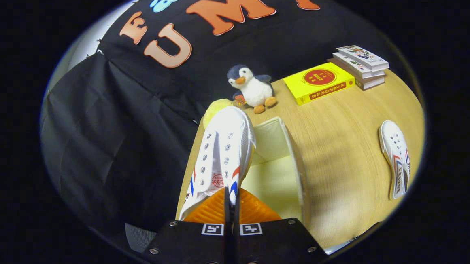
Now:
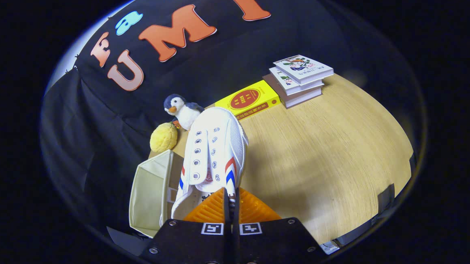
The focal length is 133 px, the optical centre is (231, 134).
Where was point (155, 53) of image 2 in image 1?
[208, 27]
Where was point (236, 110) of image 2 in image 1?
[315, 87]
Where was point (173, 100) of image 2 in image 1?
[241, 70]
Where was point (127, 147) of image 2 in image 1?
[164, 130]
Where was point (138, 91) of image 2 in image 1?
[182, 68]
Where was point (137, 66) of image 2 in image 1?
[185, 39]
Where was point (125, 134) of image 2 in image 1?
[163, 116]
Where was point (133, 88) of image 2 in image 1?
[178, 64]
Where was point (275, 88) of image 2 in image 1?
[348, 71]
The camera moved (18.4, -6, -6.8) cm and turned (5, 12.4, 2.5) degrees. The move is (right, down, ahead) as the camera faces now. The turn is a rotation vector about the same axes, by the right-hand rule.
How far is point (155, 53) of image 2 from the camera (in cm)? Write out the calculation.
In image 1: (208, 27)
Lens distortion: too large to triangulate
Depth ≈ 53.0 cm
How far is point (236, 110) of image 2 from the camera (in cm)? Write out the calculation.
In image 1: (315, 87)
Lens distortion: too large to triangulate
Depth ≈ 50.0 cm
